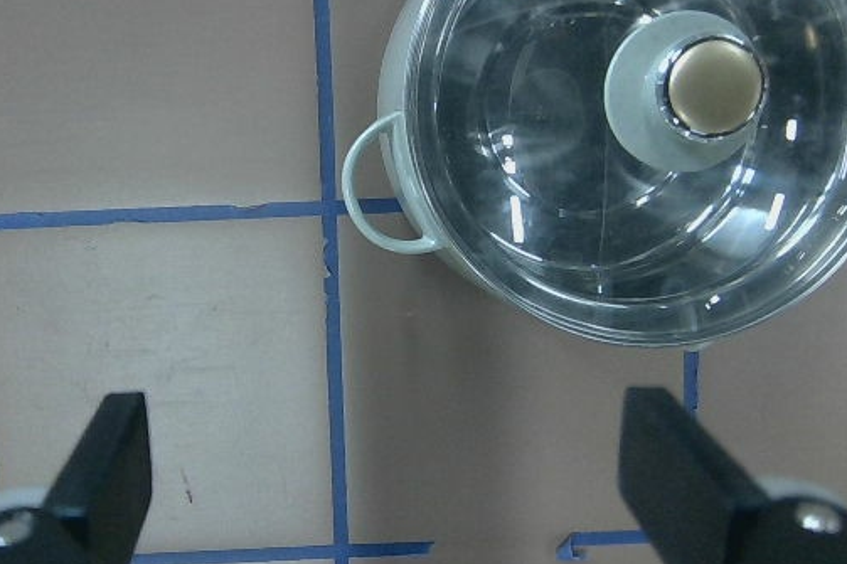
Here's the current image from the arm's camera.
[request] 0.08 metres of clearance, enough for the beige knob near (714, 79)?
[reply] yes
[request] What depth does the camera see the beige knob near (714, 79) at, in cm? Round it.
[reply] 32 centimetres
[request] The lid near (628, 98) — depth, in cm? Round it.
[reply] 34 centimetres
